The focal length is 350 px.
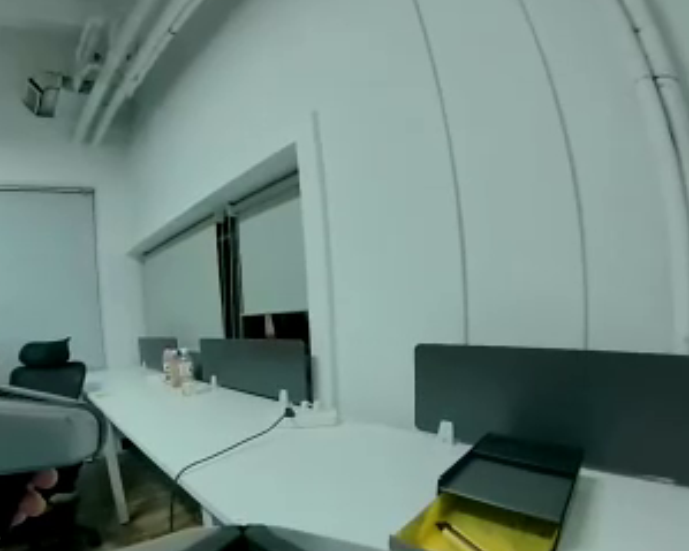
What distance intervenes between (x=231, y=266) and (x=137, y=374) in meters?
1.097

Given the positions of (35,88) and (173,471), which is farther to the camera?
(35,88)

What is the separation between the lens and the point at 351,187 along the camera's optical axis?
4.063ft

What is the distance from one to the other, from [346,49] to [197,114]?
1.133 m

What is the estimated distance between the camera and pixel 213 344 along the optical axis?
63.57 inches

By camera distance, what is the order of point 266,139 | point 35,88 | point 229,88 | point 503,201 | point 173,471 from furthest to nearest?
point 35,88 → point 229,88 → point 266,139 → point 503,201 → point 173,471

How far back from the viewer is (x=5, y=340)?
6.043 ft

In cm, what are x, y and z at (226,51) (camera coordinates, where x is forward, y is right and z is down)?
(176.8, -56.4, -126.0)

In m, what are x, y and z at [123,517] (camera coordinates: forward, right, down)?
(1.306, -1.138, 1.282)

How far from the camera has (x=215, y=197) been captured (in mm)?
1816

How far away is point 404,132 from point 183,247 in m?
1.771

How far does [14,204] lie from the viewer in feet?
6.781

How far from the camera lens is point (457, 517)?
1.643 ft

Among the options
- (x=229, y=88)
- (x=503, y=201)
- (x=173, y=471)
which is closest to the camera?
(x=173, y=471)

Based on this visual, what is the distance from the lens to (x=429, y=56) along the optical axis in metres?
1.057

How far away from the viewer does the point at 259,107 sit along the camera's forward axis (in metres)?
1.573

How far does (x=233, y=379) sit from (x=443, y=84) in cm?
138.4

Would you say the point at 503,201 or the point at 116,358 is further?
the point at 116,358

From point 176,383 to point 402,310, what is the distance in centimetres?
119.3

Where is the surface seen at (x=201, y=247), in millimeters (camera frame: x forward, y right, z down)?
(2138, -899, -205)

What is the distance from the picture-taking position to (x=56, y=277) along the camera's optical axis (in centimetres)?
224.8

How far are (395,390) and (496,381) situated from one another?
377 mm

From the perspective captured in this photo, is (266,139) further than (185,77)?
No
